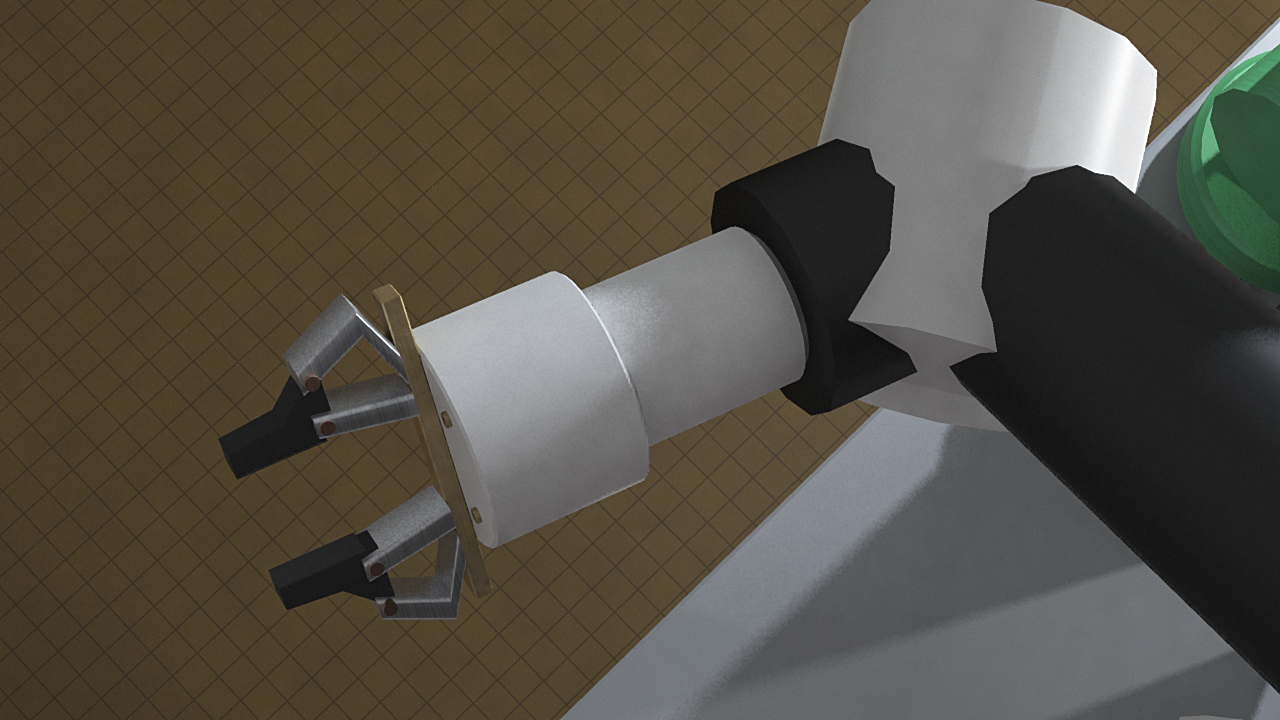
Pixel 584,677 — depth?
Options: 178.7 centimeters | 505.6 centimeters | 300.6 centimeters
178.7 centimeters
What distance separates pixel 584,677 from pixel 1196,149?
Options: 157.7 centimeters | 92.7 centimeters
92.7 centimeters
Work out how far pixel 644,133 is from the camera's viewpoint.
Options: 136.1 centimeters | 266.9 centimeters | 373.7 centimeters | 190.6 centimeters
190.6 centimeters
is the camera less than 100 centimeters away from pixel 1234,294
Options: No | Yes
Yes
What depth does the camera see pixel 831,484 at?
Options: 98.4 centimeters | 44.8 centimeters
98.4 centimeters
